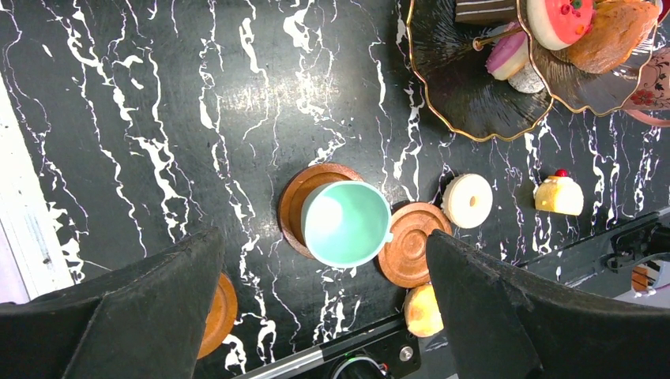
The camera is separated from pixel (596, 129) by 21.1 in.
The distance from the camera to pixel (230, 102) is 13.4 in.
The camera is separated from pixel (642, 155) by 23.0 in.
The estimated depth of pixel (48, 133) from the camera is 11.5 in.
